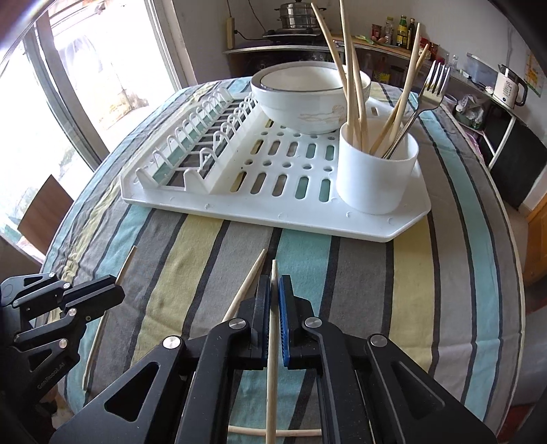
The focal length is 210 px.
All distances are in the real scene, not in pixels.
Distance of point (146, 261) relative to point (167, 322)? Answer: 2.8 in
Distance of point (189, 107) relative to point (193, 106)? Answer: 0.3 in
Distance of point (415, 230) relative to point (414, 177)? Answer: 2.3 in
